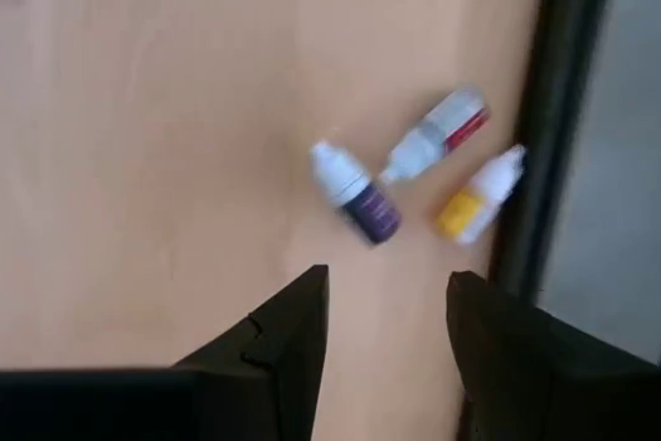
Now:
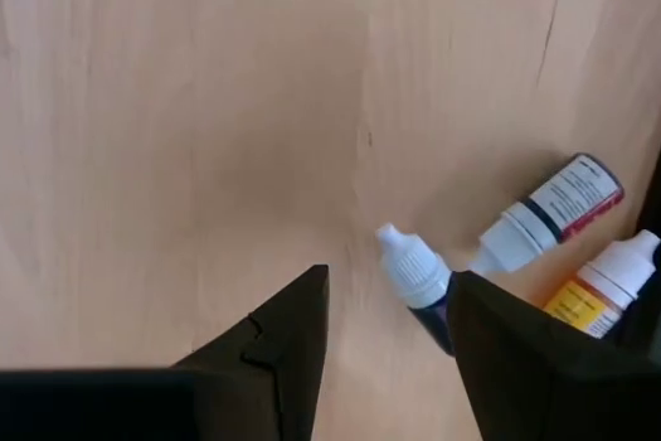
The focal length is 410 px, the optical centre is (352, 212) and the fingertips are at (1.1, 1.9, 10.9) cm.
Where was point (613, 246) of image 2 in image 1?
[491, 160]
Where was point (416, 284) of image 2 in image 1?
[342, 184]
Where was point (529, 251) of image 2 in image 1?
[425, 158]
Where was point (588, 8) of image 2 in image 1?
out of view
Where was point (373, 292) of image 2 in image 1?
[312, 200]
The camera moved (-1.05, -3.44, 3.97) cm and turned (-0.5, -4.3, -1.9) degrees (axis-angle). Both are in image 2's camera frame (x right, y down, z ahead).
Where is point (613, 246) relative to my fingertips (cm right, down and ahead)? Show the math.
In image 1: (491, 160)
Lens distortion: small
Without the rotation = (491, 160) rotated by (0.5, 4.3, 1.9) degrees = (528, 160)
Shift in y = 160 - 246 = -86 px
Pixels from centre = 160 - 212 = -52 px
Depth = (focal length * move down - pixels from centre * move ahead) / shift = (410 * (-3.44) - (-52) * 3.97) / (-86) = (-1410.4 - (-206.44)) / (-86) = -1203.96 / (-86) = 14.0 cm
Right of the camera = (x - centre x) * depth / focal length = (613 - 352) * 14.0 / 410 = 8.9 cm
Down from the camera = (y - centre y) * depth / focal length = (246 - 212) * 14.0 / 410 = 1.2 cm
From the fingertips = (right, down, depth) - fingertips = (8.9, 1.2, 14.0) - (1.1, 1.9, 10.9) = (7.8, -0.7, 3.1) cm
Between the fingers? no
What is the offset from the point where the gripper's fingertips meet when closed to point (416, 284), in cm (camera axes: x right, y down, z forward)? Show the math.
In image 1: (342, 184)
Lens distortion: small
Without the rotation = (342, 184) rotated by (0.5, 4.3, 1.9) degrees = (374, 181)
Shift in y = 181 - 284 = -103 px
Pixels from centre = 181 - 212 = -31 px
Depth = (focal length * move down - pixels from centre * move ahead) / shift = (410 * (-3.44) - (-31) * 3.97) / (-103) = (-1410.4 - (-123.07)) / (-103) = -1287.33 / (-103) = 12.5 cm
Right of the camera = (x - centre x) * depth / focal length = (416 - 352) * 12.5 / 410 = 2.0 cm
Down from the camera = (y - centre y) * depth / focal length = (284 - 212) * 12.5 / 410 = 2.2 cm
From the fingertips = (right, down, depth) - fingertips = (2.0, 2.2, 12.5) - (1.1, 1.9, 10.9) = (0.9, 0.3, 1.6) cm
Between the fingers? maybe
